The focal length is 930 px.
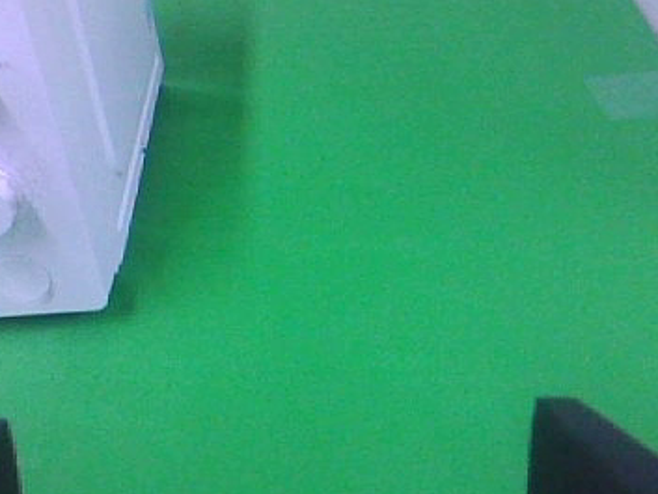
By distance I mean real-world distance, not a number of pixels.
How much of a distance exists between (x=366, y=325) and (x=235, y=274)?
0.091 m

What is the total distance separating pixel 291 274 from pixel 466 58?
0.889 feet

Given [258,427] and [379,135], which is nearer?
[258,427]

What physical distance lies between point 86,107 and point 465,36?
37.0cm

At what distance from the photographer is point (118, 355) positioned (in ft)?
1.752

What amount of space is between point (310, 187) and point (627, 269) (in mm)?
208

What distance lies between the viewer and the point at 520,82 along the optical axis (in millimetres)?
716

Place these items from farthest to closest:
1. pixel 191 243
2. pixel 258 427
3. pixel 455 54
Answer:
pixel 455 54 > pixel 191 243 > pixel 258 427

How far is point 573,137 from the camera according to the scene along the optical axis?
2.173 ft

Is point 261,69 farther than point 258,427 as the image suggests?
Yes

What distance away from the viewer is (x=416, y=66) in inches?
29.24

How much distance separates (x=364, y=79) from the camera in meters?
0.734

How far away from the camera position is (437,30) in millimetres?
778

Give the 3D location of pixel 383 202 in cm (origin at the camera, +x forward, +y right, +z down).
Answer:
(62.2, 3.6, -3.0)

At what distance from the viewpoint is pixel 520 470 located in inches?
18.43

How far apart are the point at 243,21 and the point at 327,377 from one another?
409 mm

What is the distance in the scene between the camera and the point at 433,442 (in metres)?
0.482

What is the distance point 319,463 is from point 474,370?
0.102 m

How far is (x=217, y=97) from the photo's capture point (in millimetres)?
727

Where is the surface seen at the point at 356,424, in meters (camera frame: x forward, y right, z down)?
(0.492, 0.014, 0.093)

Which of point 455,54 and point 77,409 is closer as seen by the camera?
point 77,409

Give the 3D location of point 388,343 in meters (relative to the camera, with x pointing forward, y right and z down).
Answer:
(0.532, 0.033, 0.055)

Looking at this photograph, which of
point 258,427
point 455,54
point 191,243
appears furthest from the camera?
point 455,54
